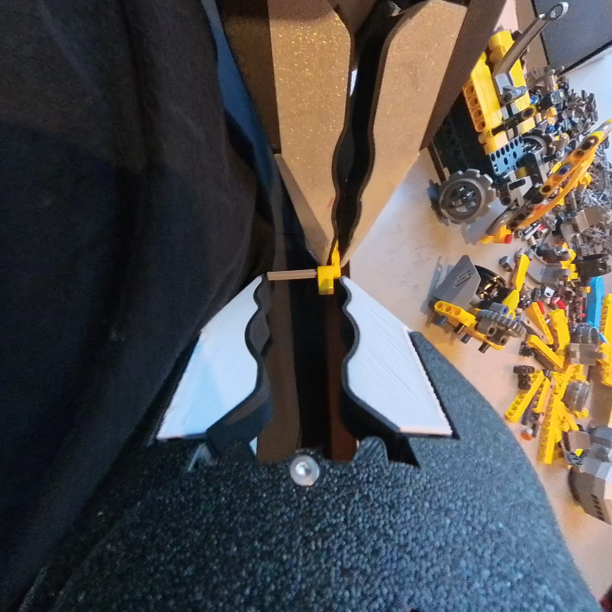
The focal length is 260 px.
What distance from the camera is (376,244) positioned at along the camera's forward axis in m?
0.18

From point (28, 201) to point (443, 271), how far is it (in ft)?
0.77

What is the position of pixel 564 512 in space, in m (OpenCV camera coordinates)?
(0.293, 0.234, 0.291)

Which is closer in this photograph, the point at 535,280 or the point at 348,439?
the point at 348,439

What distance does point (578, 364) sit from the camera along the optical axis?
0.981 feet

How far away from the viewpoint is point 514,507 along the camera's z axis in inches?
1.97

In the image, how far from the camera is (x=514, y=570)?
4.0 centimetres

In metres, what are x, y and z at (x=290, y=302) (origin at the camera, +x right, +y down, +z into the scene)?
(-0.009, -0.002, 0.161)

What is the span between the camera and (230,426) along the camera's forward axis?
0.212 ft

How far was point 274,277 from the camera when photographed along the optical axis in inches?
5.42

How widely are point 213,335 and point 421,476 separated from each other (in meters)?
0.07

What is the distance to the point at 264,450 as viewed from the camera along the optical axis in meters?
0.22

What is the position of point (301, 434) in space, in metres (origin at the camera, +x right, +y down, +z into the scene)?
(-0.004, 0.113, 0.226)

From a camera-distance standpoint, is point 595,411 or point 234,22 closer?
point 234,22

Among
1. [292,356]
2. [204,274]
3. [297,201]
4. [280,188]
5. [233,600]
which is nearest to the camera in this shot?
[233,600]

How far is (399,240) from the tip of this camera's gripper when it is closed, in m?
0.09

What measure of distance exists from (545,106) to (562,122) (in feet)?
0.72

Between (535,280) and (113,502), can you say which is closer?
(113,502)

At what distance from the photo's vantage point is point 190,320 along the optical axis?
0.235 ft

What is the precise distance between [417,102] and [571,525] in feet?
1.54

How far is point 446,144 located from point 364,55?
144 mm

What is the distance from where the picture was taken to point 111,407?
0.176 ft

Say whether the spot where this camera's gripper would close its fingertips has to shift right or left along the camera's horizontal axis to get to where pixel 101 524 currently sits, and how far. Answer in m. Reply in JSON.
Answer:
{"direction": "left", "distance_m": 0.037}

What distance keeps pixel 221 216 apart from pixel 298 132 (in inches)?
1.84

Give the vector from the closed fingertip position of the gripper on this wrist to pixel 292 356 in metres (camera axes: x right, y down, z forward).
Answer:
(-0.009, 0.051, 0.035)

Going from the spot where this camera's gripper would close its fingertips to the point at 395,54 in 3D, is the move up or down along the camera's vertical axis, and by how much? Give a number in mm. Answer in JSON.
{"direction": "up", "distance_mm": 68}

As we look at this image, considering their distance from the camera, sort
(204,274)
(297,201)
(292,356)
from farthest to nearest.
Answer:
(292,356), (297,201), (204,274)
